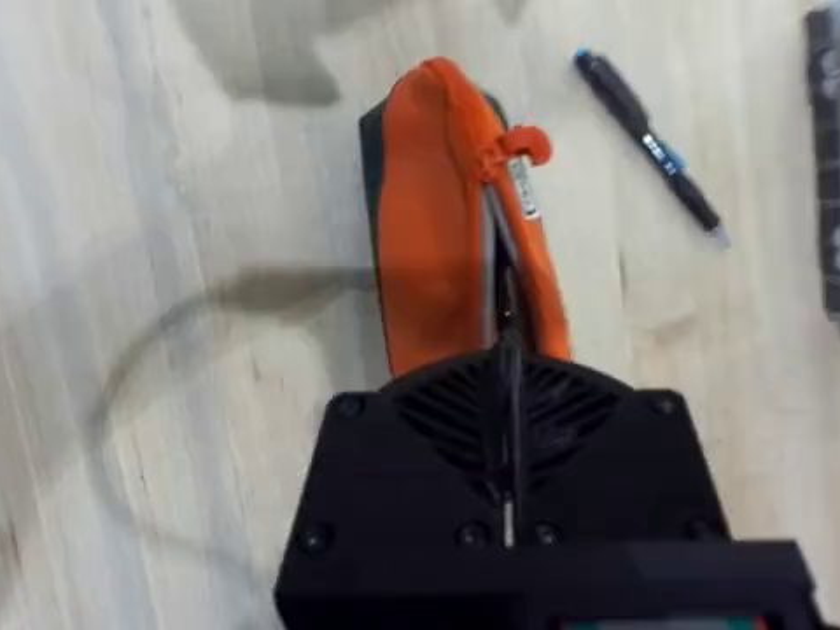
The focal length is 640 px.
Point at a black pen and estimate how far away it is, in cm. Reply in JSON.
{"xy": [611, 90], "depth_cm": 35.6}
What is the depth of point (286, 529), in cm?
34.4
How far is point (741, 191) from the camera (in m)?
0.391
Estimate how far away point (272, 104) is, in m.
0.321
